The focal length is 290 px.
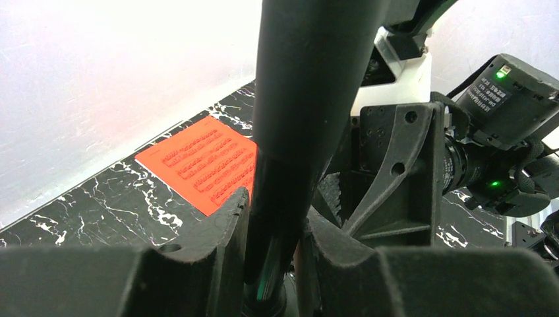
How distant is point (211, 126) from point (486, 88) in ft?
1.842

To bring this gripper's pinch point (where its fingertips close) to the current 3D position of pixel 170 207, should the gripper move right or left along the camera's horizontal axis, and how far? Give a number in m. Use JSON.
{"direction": "left", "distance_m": 0.181}

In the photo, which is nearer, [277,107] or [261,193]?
[277,107]

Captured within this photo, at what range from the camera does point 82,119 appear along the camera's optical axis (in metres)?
0.490

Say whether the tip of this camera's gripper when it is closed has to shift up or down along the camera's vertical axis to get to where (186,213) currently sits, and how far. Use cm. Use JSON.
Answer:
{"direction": "down", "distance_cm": 7.4}

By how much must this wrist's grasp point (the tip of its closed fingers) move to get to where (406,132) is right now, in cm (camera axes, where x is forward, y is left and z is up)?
(2.2, -8.2, 3.5)

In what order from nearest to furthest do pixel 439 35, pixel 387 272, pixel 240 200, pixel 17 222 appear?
pixel 387 272, pixel 240 200, pixel 17 222, pixel 439 35

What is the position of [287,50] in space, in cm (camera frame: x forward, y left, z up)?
(6.3, -0.3, 2.4)

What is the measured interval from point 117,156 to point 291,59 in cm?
59.8

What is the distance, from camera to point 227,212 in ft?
0.352

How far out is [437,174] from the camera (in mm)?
171

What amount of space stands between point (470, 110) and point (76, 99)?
0.546m

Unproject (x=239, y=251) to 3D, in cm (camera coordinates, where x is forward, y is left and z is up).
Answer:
(10.3, 1.2, -3.3)

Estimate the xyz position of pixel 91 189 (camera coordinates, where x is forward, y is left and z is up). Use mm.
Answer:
(510, 330, -50)

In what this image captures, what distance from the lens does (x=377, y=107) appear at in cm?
20.4

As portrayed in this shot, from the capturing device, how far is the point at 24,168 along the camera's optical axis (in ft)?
1.457

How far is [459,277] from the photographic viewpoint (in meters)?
0.031

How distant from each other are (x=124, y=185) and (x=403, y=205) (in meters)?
0.499

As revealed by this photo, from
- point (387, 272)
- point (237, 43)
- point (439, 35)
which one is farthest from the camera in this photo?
point (237, 43)

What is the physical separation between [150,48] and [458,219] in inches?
27.40

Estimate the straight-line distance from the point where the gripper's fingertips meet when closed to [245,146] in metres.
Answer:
0.503

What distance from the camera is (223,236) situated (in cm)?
8.4

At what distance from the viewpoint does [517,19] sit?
54.1 centimetres

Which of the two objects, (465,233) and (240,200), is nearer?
(240,200)

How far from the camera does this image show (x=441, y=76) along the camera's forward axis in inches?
26.09

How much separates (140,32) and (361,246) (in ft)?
1.879

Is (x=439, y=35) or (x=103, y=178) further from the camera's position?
(x=439, y=35)
